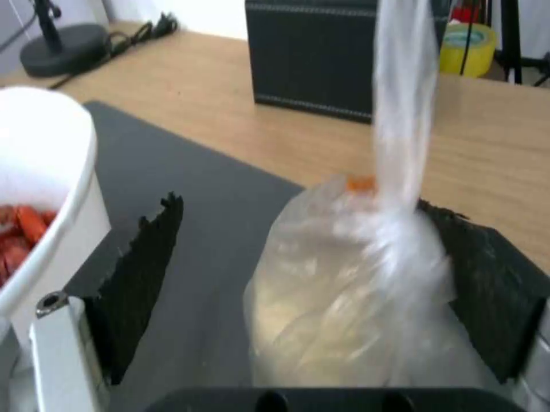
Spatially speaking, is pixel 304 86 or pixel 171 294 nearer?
pixel 171 294

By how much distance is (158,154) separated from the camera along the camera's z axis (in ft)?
0.97

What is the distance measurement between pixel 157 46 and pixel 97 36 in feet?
0.35

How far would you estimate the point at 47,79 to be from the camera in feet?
1.54

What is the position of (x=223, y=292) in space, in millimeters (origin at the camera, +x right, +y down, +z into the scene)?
(-35, 44, 191)

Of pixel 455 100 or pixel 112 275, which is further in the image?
pixel 455 100

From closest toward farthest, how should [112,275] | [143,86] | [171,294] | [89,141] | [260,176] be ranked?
[112,275]
[89,141]
[171,294]
[260,176]
[143,86]

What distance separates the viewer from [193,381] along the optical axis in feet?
0.52

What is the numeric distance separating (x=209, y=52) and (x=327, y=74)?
0.874 feet

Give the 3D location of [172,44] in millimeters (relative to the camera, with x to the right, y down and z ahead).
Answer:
(-197, -236, 532)

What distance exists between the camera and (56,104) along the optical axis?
0.20 meters

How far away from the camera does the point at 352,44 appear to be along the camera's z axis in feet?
0.93

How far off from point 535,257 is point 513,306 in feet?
0.51

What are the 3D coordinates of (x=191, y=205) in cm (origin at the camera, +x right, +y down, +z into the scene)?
(-7.3, -0.2, 24.4)

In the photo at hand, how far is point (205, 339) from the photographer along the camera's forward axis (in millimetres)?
173

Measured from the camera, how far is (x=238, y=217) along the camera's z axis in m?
0.23

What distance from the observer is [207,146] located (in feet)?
0.97

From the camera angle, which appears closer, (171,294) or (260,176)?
(171,294)

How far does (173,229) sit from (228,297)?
8.7cm

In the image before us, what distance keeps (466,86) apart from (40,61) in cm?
64.8

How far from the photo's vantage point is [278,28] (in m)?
0.31

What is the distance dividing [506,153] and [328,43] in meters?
0.18

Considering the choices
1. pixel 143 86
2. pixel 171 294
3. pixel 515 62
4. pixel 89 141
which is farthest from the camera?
pixel 515 62
